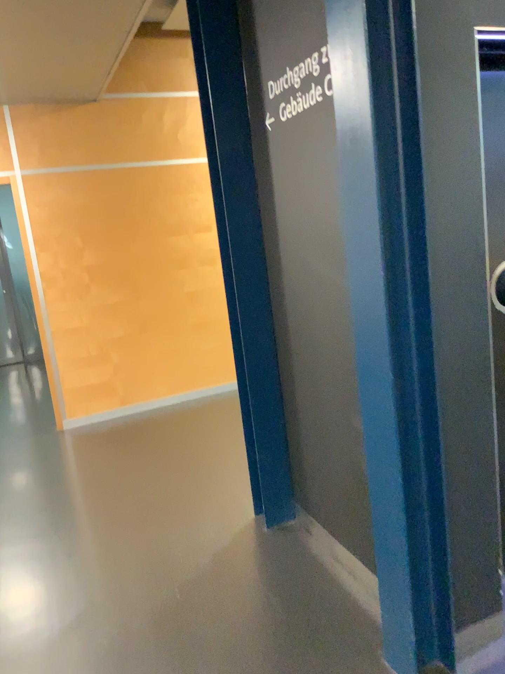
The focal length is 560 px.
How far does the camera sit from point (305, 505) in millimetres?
2658

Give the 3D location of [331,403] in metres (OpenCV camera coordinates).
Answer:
(0.31, 0.28, 2.16)

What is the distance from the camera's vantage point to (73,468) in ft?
12.0

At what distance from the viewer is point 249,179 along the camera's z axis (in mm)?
2434

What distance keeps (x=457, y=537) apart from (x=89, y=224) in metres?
3.75

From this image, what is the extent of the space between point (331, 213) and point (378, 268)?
1.74ft

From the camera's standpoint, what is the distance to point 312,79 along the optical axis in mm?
1832

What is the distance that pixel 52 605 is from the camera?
228cm

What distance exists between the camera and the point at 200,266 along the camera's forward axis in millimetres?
4973

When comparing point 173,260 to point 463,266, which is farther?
point 173,260

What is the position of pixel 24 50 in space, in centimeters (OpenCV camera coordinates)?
(-128, -157, 314)

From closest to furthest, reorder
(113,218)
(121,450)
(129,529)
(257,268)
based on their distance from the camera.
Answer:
(257,268)
(129,529)
(121,450)
(113,218)

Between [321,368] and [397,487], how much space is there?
0.64 meters

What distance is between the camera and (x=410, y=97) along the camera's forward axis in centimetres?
149

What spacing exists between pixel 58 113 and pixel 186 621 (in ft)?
12.5

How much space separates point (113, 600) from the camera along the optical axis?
2266mm

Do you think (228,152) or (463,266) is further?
(228,152)

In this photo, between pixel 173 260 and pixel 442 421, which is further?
pixel 173 260

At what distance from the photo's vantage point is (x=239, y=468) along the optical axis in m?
3.35

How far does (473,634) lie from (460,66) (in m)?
1.74

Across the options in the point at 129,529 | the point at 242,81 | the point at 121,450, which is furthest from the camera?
the point at 121,450

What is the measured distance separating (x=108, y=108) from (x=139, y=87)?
1.06 ft

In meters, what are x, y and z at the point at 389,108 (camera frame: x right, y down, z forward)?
(0.37, -0.59, 1.49)
